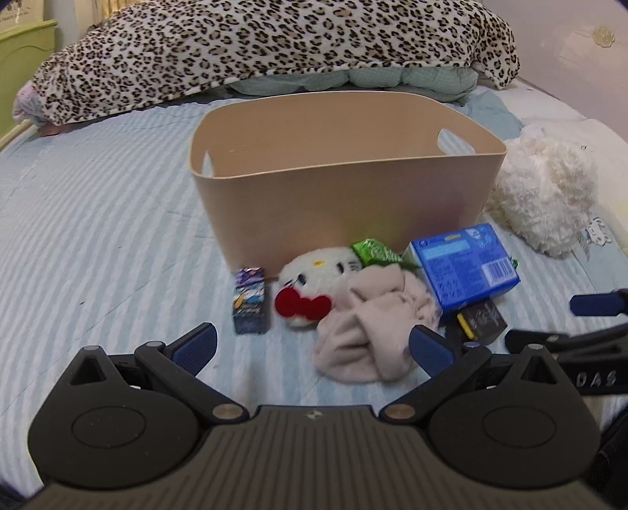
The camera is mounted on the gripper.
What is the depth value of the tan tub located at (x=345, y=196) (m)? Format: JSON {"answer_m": 0.204}
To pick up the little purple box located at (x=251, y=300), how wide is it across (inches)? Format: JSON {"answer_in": 1.0}
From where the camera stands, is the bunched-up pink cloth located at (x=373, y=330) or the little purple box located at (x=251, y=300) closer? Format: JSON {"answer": "bunched-up pink cloth"}
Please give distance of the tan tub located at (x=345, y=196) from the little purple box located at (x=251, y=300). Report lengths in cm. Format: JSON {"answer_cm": 10.4}
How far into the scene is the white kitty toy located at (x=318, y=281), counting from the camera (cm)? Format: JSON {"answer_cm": 21.0}
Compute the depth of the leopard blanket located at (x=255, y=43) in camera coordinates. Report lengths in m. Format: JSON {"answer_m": 0.526}
